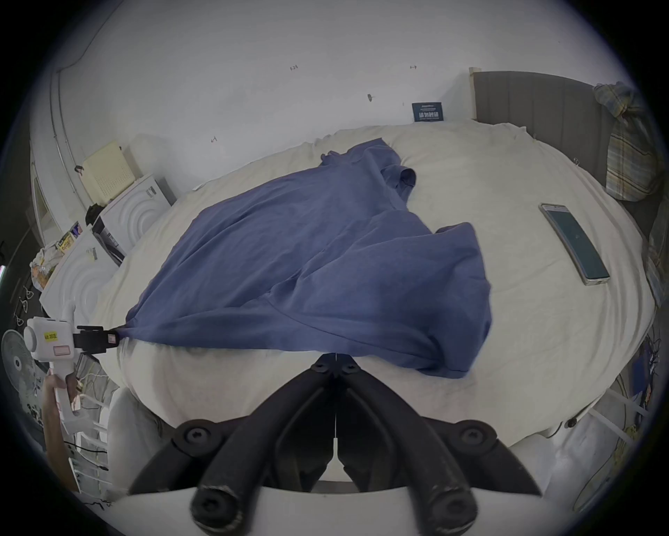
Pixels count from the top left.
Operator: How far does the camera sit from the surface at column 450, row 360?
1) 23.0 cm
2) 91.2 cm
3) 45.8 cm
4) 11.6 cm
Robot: 4)
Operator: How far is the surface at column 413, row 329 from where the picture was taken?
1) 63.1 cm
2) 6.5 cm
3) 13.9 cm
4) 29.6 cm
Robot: 3)
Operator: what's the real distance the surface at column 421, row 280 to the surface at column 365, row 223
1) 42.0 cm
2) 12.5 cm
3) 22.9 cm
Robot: 2)
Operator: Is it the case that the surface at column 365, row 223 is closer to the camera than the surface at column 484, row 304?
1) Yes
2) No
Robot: 2)
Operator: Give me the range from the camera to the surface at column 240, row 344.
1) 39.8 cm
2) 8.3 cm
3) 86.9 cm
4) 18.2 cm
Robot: 4)
